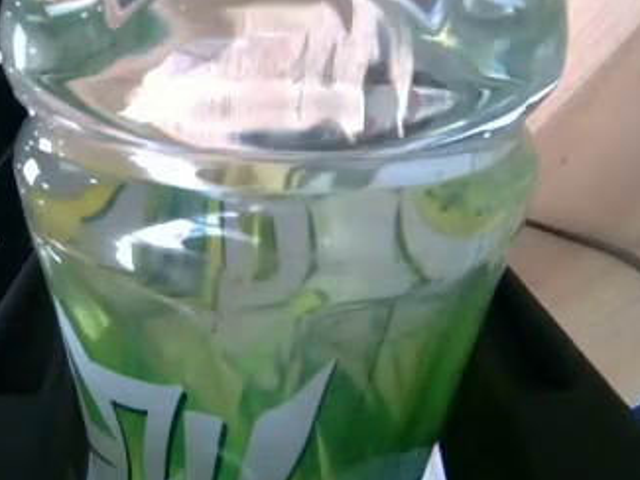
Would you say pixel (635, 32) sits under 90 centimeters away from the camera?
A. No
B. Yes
B
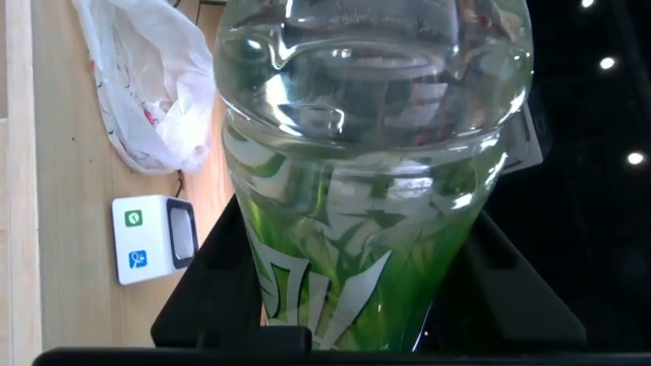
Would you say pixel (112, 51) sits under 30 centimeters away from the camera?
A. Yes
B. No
B
